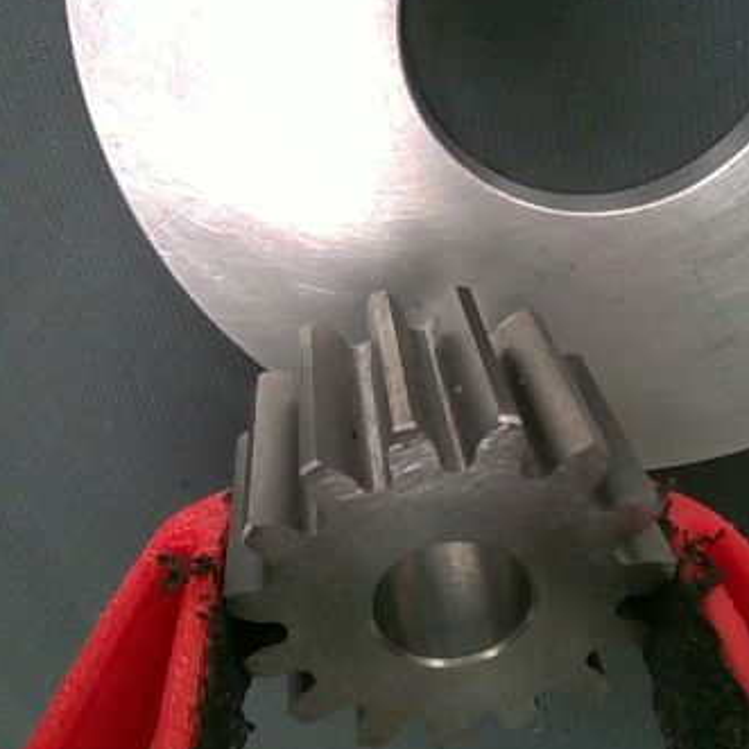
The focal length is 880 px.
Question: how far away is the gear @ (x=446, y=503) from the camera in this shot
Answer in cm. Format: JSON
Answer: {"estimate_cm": 7.6}

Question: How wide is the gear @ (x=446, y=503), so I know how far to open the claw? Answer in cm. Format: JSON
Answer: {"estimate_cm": 4.1}

